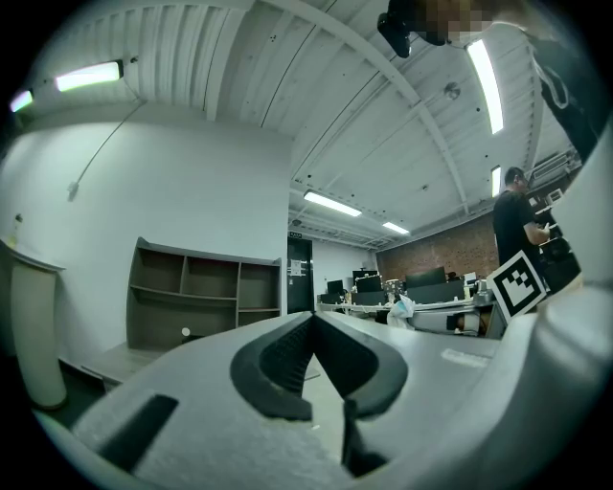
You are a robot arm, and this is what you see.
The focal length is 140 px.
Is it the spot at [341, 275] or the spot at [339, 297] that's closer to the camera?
the spot at [339, 297]
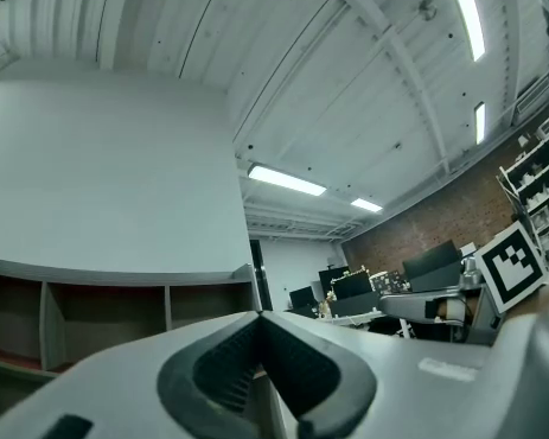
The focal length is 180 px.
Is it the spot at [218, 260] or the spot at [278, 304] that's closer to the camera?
the spot at [218, 260]
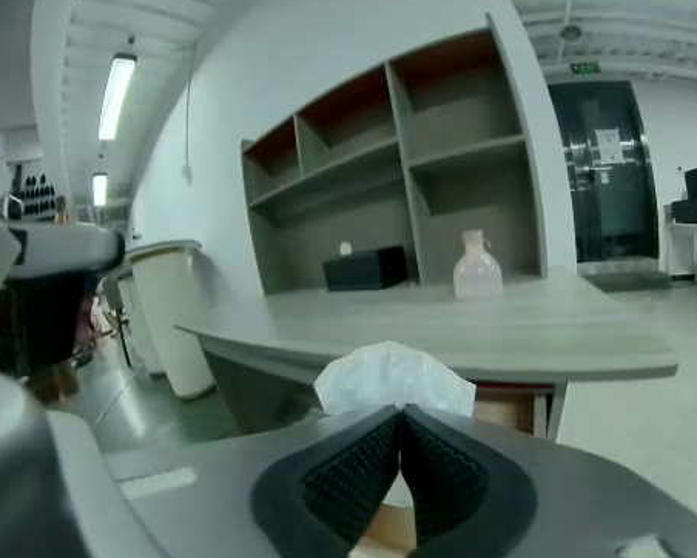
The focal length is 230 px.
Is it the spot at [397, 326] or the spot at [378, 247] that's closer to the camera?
the spot at [397, 326]
